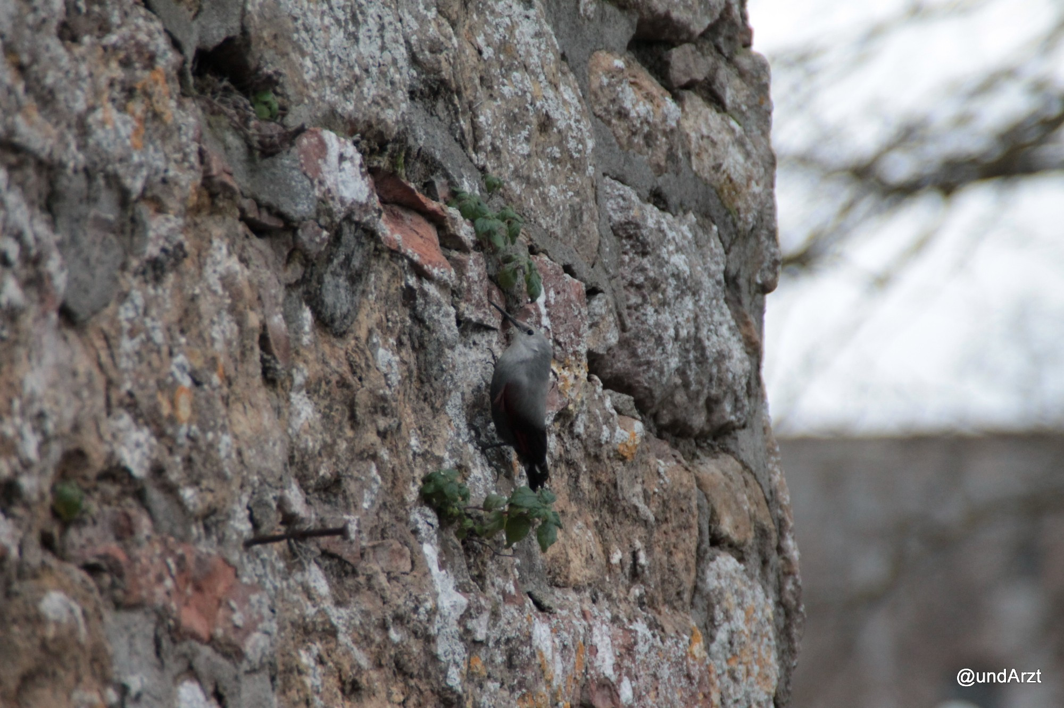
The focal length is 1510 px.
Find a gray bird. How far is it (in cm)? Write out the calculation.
Position in the image: (524, 396)
Endpoints: (516, 318), (533, 490)
Size in pixels = sqrt((533 - 516)^2 + (490 - 318)^2) = 173 px
Physical size ≈ 12.9 cm
Depth = focal length * physical size / size in pixels = 1510 * 12.9 / 173 = 112.6 cm
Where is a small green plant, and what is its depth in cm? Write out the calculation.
Position in the image: (491, 510)
Endpoints: (421, 493), (560, 526)
Size in pixels = sqrt((560 - 421)^2 + (526 - 493)^2) = 143 px
Physical size ≈ 10.2 cm
Depth = focal length * physical size / size in pixels = 1510 * 10.2 / 143 = 107.7 cm
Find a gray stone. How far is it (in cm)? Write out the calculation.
Position in the image: (673, 322)
Endpoints: (624, 186), (701, 432)
Size in pixels = sqrt((701 - 624)^2 + (432 - 186)^2) = 258 px
Physical size ≈ 23.5 cm
Depth = focal length * physical size / size in pixels = 1510 * 23.5 / 258 = 137.5 cm
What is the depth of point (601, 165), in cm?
132.6
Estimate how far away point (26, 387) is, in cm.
79.7
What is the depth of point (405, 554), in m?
1.012
